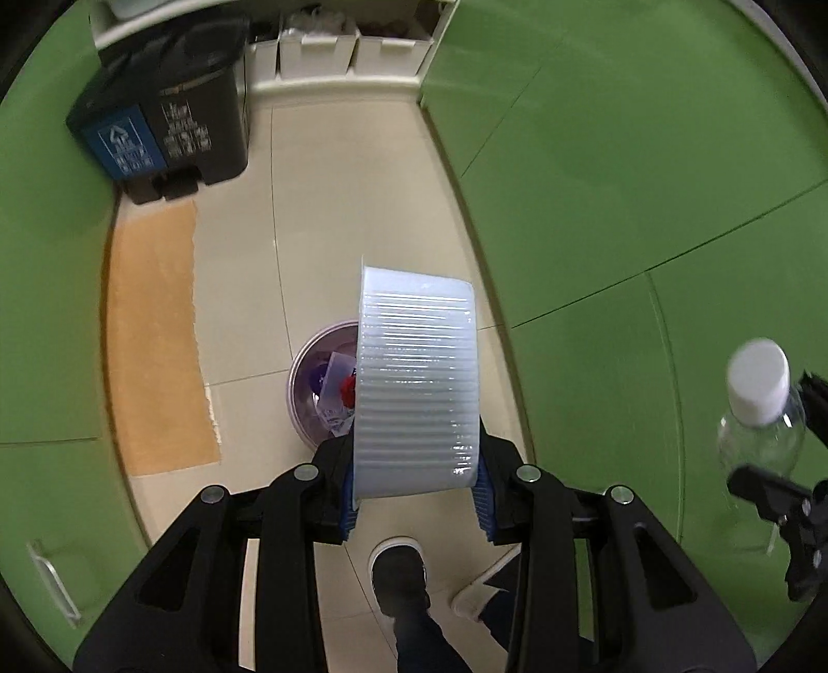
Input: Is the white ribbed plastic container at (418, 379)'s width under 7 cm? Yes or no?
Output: yes
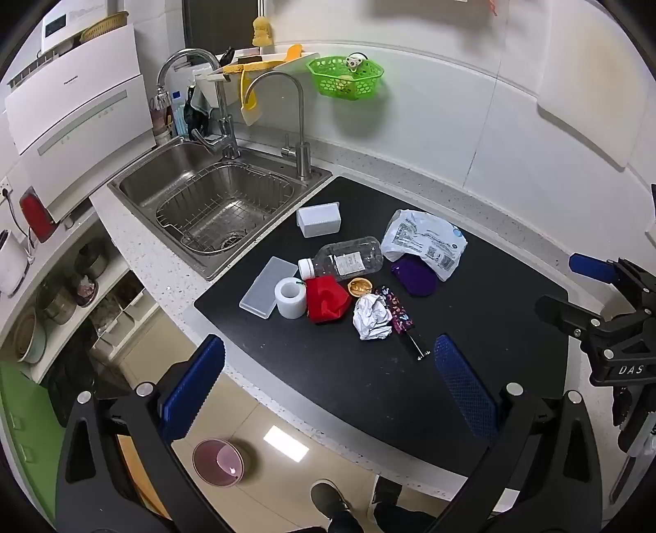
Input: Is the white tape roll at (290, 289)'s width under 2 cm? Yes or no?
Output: no
